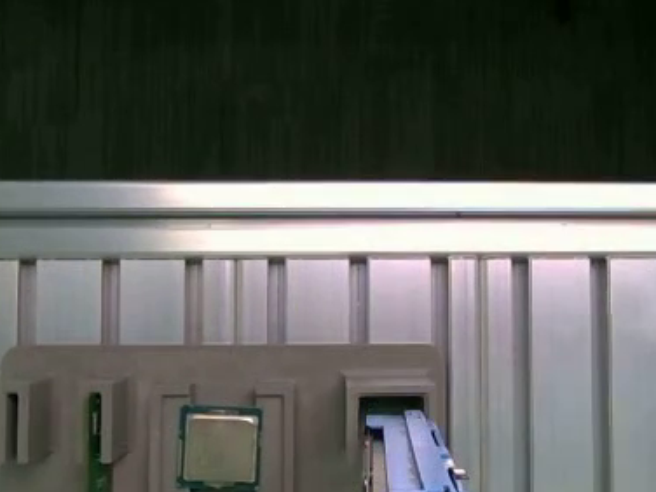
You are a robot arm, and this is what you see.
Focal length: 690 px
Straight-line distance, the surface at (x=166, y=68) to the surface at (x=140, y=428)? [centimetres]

approx 94.2 centimetres

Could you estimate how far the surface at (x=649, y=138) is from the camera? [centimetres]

The camera is 114.4 centimetres from the surface at (x=649, y=138).

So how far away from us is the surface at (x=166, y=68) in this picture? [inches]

Looks like 45.9 inches.

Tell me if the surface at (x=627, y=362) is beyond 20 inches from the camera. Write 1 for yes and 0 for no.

0

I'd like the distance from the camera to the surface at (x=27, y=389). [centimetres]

Close to 30.6 centimetres.

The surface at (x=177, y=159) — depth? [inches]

Close to 45.6 inches.

